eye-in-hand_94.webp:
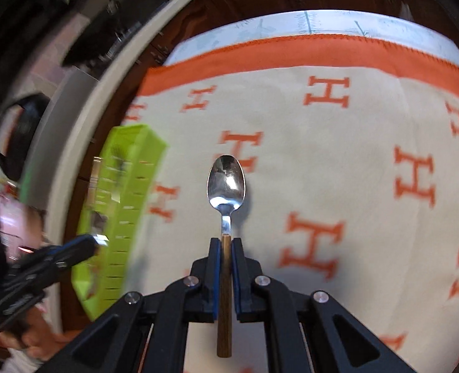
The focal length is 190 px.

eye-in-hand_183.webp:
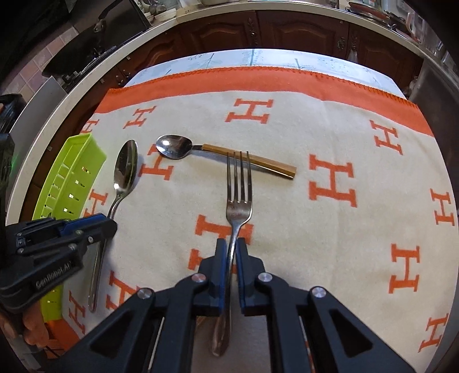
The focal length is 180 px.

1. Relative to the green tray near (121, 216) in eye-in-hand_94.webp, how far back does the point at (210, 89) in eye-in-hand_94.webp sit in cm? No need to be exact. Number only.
3
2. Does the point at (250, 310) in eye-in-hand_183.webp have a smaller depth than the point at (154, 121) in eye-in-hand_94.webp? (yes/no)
Yes
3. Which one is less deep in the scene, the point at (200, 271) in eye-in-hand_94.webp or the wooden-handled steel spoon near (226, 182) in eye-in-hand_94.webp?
point at (200, 271) in eye-in-hand_94.webp
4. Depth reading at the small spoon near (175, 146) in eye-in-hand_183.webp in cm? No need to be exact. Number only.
17
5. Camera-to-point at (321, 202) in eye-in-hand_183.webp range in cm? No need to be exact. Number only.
13
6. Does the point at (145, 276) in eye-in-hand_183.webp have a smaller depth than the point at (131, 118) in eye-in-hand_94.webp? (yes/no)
Yes
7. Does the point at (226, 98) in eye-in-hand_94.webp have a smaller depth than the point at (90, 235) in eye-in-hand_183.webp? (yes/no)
No
